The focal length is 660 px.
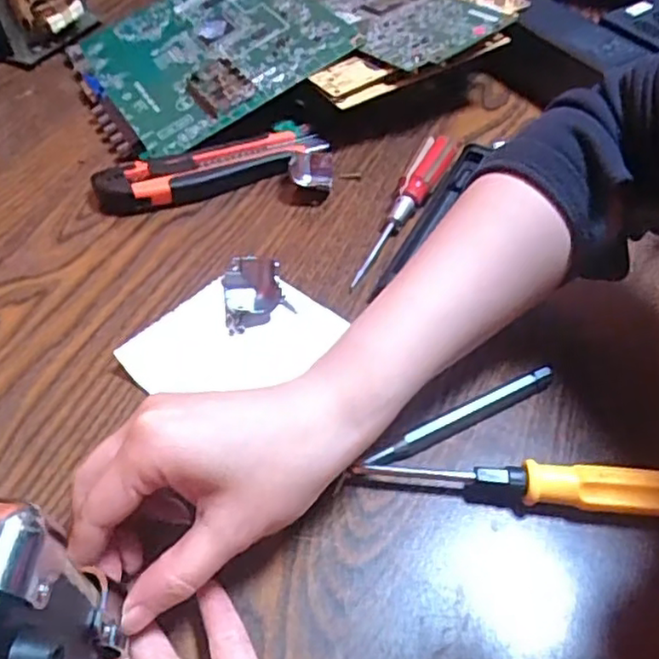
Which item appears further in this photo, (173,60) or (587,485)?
(173,60)

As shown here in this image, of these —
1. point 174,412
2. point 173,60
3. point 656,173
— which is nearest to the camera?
point 174,412

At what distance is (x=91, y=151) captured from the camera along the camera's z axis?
0.48 m

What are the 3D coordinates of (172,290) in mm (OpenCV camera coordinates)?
(-94, -23, 393)

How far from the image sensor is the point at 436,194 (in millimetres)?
444

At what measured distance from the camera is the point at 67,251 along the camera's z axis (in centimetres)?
41.0

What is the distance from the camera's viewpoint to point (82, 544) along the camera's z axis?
9.81 inches

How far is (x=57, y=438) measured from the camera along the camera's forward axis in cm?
32.5

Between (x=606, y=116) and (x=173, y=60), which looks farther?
(x=173, y=60)

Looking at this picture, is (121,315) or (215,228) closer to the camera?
(121,315)

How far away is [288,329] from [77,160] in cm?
21.8

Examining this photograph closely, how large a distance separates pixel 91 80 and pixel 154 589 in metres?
0.43

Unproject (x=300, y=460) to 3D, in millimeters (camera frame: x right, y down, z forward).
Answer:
(-11, 50, 252)

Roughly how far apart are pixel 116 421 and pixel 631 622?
0.25 m

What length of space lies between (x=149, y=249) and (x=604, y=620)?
1.042ft

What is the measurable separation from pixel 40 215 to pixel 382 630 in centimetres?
33.1

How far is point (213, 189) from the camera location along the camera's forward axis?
1.458 feet

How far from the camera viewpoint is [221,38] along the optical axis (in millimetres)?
517

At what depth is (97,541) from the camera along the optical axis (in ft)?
0.82

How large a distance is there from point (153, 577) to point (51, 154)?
34.5 centimetres

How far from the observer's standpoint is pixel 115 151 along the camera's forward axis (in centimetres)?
46.7

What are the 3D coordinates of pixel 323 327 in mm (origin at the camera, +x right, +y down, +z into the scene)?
(-4, -1, 379)

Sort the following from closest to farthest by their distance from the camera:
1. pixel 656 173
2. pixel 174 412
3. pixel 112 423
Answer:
pixel 174 412
pixel 656 173
pixel 112 423
